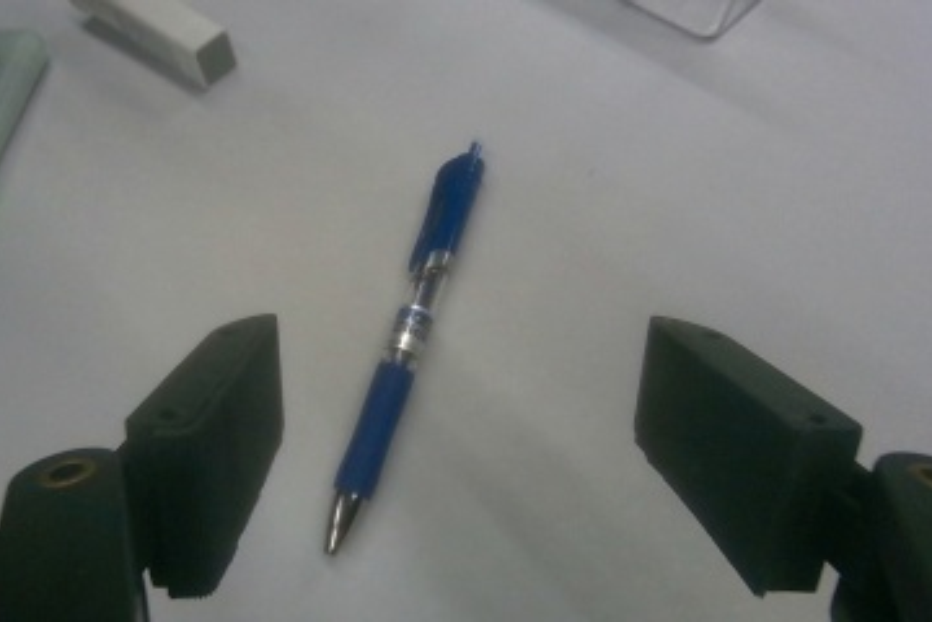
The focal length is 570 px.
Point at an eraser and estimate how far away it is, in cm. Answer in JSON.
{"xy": [164, 27], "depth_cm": 22.9}
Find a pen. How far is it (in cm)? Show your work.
Pixel: (459, 174)
Edge pixels: (332, 552), (466, 154)
Size in the image = √((466 - 332)² + (552 - 154)²) = 420 px
Physical size ≈ 13.7 cm
Distance = focal length · physical size / size in the image = 570 · 13.7 / 420 = 18.6 cm
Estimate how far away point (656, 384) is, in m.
0.095
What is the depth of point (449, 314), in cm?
18.4
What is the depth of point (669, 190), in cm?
20.4
